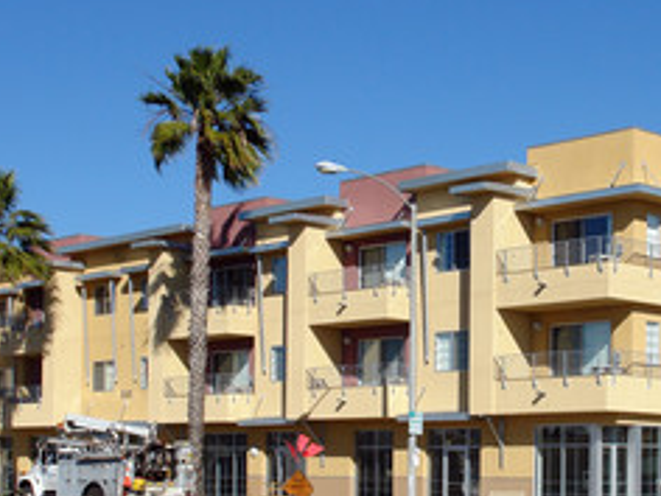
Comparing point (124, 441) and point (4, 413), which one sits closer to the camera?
point (124, 441)

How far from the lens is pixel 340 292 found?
46694 millimetres

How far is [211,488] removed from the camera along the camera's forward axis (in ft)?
174

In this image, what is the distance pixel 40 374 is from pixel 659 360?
95.5 feet

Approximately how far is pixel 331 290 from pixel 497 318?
7.14 m

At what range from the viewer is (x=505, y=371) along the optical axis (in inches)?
1654

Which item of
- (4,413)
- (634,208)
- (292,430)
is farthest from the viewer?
(4,413)

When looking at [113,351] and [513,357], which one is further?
[113,351]

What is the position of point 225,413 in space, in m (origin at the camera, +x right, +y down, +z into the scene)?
(-3.47, 5.51, 50.37)

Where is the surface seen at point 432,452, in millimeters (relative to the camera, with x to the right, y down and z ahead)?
(3098, 6200, 45278)

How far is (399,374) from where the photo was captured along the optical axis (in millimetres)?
45637

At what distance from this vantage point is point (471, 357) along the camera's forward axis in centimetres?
4267

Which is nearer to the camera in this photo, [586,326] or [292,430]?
[586,326]

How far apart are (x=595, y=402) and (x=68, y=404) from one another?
84.9ft

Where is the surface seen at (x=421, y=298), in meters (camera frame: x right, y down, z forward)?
(2.72, 1.51, 44.75)

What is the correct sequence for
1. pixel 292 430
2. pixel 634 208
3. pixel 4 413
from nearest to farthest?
pixel 634 208
pixel 292 430
pixel 4 413

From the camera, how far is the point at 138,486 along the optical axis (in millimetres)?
43057

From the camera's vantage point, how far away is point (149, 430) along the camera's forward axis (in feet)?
150

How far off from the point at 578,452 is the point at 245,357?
1497 centimetres

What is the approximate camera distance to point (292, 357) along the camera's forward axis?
48417 mm

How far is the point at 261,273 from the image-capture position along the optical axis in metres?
50.4

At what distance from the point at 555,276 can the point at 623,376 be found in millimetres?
3334

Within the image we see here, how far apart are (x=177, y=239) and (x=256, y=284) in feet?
12.5
